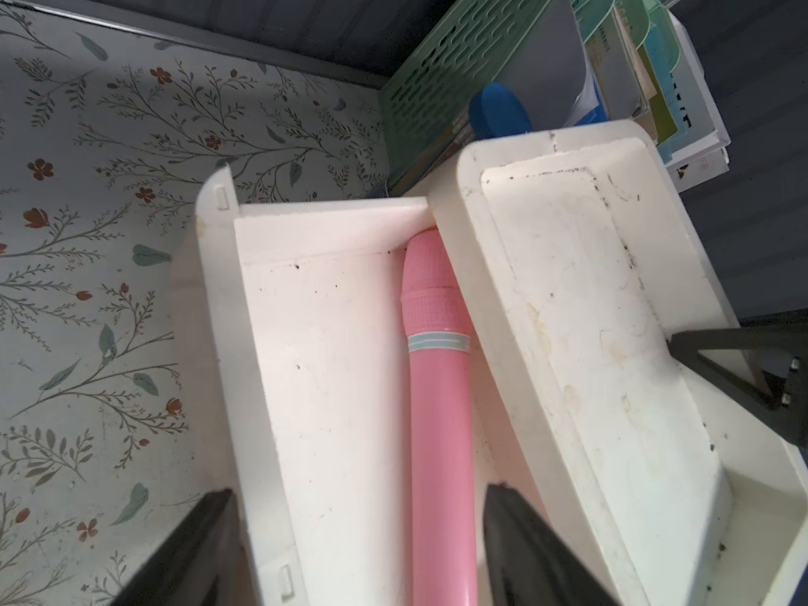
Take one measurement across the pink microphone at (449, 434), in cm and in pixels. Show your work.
Real span ≈ 3.1 cm
Opposite edges: (411, 436), (471, 434)
Span in pixels = sqrt((471 - 411)^2 + (436 - 434)^2) = 60 px
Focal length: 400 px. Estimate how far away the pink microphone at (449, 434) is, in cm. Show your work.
Distance = focal length * real span / span in pixels = 400 * 3.1 / 60 = 20.7 cm
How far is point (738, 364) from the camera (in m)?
0.267
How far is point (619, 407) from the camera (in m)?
0.229
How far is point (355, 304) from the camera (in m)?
0.242
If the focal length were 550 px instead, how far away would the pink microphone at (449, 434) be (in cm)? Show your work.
Distance = focal length * real span / span in pixels = 550 * 3.1 / 60 = 28.4 cm
